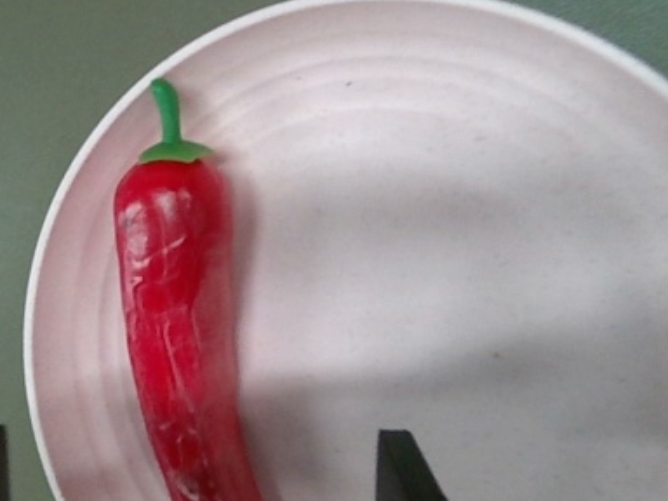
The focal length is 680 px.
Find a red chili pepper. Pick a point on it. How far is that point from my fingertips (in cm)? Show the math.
Where the fingertips would meet: at (194, 446), depth ~ 16.4 cm
Red chili pepper: at (171, 197), depth ~ 17.5 cm
Ahead = object depth - fingertip depth = 17.5 - 16.4 = 1.1 cm
Right of the fingertips ~ -0.7 cm
Down from the fingertips ~ -6.1 cm
Distance = sqrt(ahead**2 + right**2 + down**2) = sqrt(1.1**2 + (-0.7)**2 + (-6.1)**2) = 6.2 cm
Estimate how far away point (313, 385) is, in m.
0.191
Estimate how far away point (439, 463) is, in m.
0.181
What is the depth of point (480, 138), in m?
0.171
